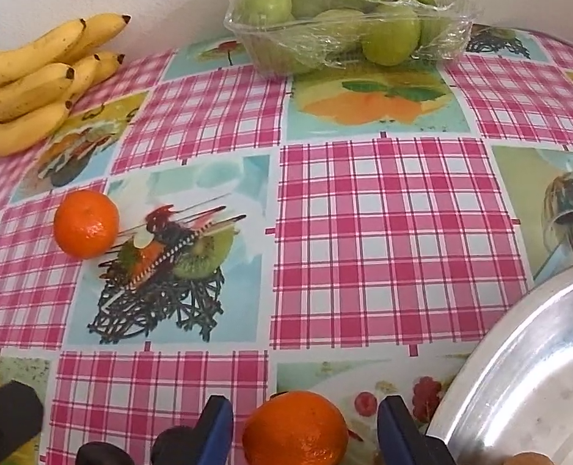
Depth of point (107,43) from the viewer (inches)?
13.8 inches
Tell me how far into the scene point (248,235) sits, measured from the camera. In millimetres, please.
192 millimetres
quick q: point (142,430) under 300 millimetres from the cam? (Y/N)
Y
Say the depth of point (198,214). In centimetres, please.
20.8 centimetres
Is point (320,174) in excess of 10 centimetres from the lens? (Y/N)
Y
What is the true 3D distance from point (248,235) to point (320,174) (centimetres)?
5.3 centimetres
